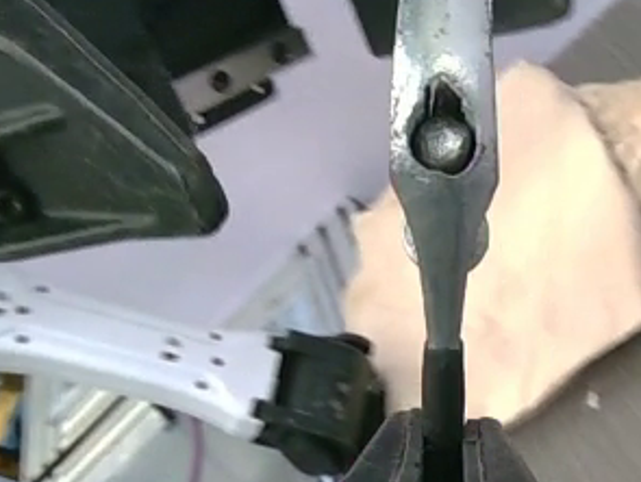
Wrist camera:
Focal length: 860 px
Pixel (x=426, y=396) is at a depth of 12.3 centimeters.
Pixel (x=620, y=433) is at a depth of 52.5 centimeters.
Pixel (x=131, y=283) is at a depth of 90.1 centimeters.
